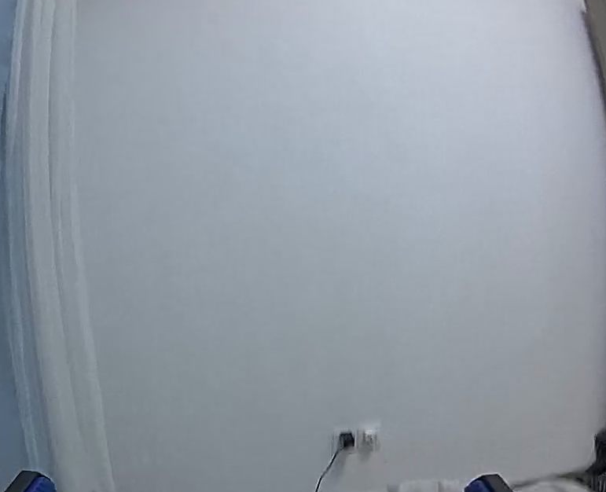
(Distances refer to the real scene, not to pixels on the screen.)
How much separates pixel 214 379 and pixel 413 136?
108.1cm

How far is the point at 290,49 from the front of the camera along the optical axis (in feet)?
5.284

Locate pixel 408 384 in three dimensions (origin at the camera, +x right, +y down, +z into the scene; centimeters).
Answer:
(37.4, 47.1, 160.9)

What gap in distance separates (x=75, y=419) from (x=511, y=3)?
2.146 m

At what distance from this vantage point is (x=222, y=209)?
1.565 m

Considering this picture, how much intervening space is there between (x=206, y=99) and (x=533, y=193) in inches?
48.17

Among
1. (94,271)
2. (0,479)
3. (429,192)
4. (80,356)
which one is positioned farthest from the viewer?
(429,192)

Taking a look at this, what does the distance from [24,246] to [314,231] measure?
925 mm

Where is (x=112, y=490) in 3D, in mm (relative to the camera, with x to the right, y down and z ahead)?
(-546, 691, 1182)

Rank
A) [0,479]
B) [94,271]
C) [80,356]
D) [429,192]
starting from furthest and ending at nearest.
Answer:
1. [429,192]
2. [94,271]
3. [80,356]
4. [0,479]

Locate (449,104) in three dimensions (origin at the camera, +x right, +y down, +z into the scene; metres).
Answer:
(0.533, -0.527, 1.663)

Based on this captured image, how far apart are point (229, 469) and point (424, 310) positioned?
34.59 inches

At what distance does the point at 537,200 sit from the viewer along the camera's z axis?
66.45 inches

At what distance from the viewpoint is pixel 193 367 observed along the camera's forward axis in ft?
5.033

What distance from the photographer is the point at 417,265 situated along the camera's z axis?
1.627m

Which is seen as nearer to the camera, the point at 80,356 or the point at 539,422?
the point at 80,356

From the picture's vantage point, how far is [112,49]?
1.543 m

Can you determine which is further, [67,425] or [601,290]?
[601,290]

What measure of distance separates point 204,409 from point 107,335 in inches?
16.44

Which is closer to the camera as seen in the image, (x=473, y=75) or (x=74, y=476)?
(x=74, y=476)

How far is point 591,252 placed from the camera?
67.27 inches

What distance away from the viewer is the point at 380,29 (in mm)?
1649

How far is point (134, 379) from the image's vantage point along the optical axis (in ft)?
4.956
